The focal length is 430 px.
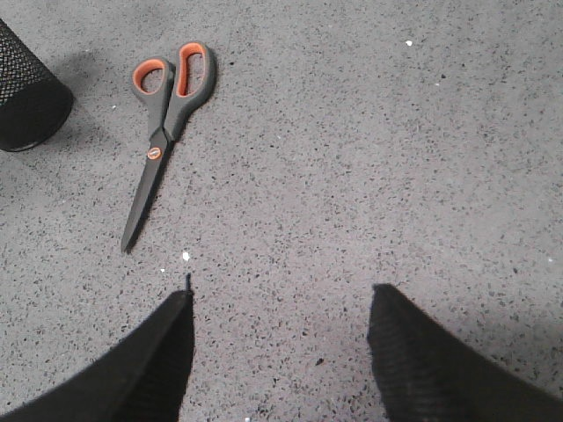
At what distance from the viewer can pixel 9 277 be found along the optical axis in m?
0.320

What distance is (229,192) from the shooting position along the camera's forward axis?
311mm

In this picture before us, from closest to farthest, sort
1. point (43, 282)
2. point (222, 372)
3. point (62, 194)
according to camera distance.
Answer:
point (222, 372) < point (43, 282) < point (62, 194)

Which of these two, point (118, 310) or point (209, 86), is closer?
point (118, 310)

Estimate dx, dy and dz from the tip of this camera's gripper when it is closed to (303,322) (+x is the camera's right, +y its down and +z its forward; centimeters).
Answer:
(1.1, 3.9, 13.6)

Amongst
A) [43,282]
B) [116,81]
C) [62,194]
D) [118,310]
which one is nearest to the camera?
[118,310]

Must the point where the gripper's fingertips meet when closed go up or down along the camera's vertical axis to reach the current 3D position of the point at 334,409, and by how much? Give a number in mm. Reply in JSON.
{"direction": "down", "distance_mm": 77}

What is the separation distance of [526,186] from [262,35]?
0.824 feet

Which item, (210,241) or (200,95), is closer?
(210,241)

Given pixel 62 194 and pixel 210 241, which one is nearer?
pixel 210 241

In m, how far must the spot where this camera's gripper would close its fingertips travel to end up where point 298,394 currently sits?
0.139

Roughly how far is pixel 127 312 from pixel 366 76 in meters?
0.243

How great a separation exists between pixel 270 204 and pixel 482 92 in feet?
0.547

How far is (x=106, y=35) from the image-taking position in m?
0.445

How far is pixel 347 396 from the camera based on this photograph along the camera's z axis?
0.230 metres

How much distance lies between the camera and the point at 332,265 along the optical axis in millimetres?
267

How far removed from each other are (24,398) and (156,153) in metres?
0.184

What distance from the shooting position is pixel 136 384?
0.073 m

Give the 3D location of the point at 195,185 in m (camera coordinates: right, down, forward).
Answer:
(-0.067, -0.013, 0.322)

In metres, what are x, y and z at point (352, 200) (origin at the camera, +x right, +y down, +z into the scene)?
(0.045, -0.001, 0.285)

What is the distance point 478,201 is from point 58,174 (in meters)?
0.322

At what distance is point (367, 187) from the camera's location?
0.287m

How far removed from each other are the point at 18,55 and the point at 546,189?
39.8 cm

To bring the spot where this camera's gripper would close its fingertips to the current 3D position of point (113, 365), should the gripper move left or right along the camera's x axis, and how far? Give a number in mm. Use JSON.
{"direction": "left", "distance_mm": 31}

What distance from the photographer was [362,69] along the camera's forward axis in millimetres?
339

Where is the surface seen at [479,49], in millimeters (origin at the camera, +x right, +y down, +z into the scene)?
(144, -113, 321)

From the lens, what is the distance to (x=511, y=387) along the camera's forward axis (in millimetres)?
68
